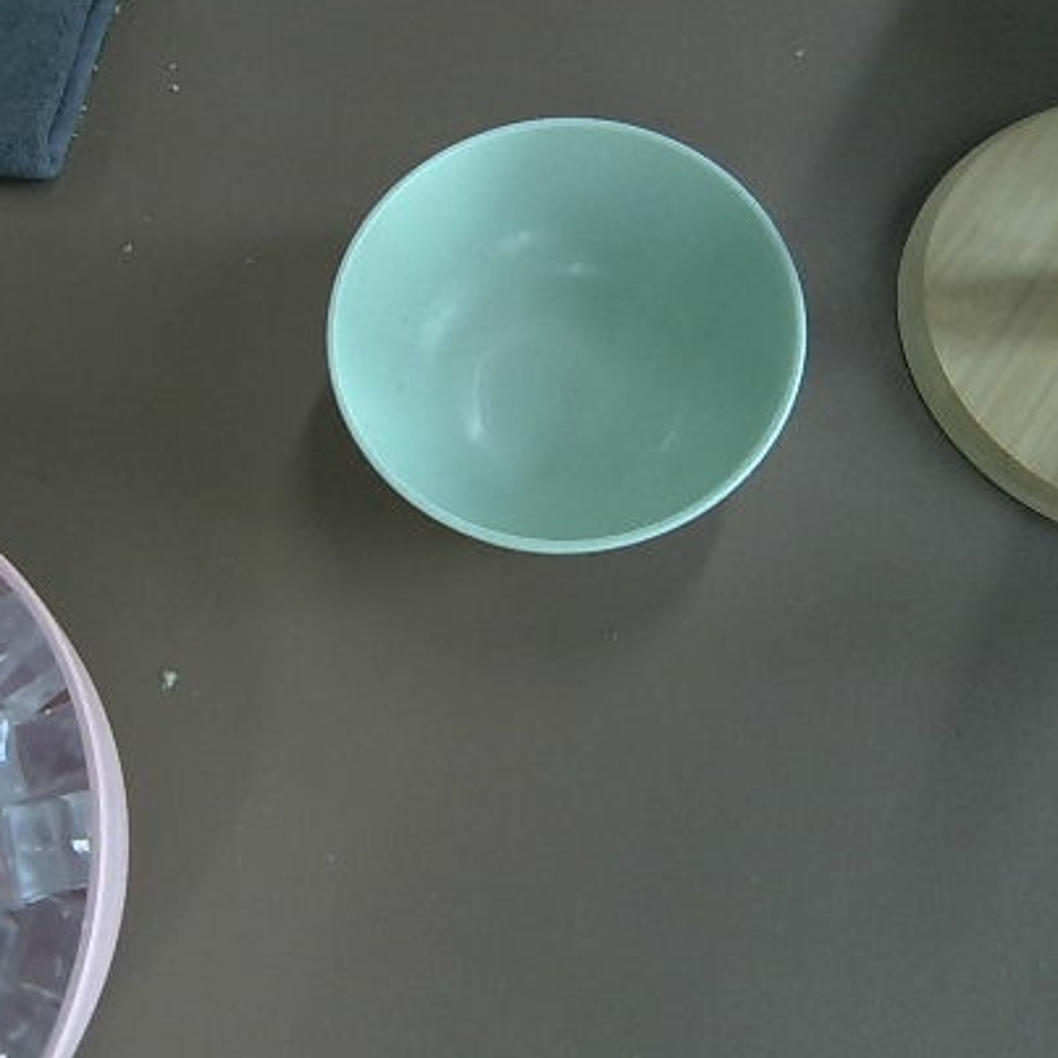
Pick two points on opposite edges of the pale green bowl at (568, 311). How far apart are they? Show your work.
Physical size ~ 13.3 cm
Edges: (329, 336), (804, 336)
Size in the image = 804 - 329 = 475 px
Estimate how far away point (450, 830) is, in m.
0.359
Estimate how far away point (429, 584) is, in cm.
38.5
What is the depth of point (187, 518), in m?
0.404
